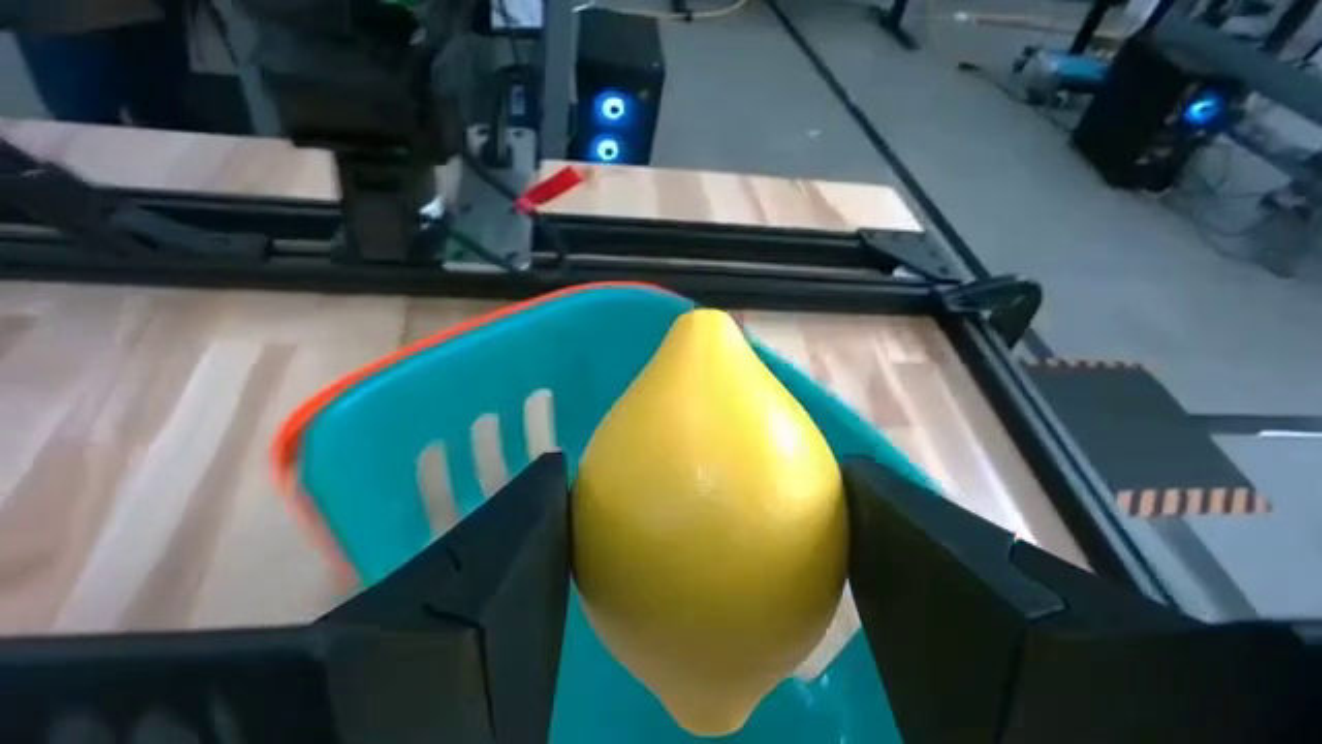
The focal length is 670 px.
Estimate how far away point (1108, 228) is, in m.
2.658
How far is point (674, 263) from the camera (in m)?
0.460
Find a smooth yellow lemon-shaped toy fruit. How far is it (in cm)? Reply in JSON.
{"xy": [709, 492], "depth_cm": 8.7}
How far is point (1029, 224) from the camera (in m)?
2.591
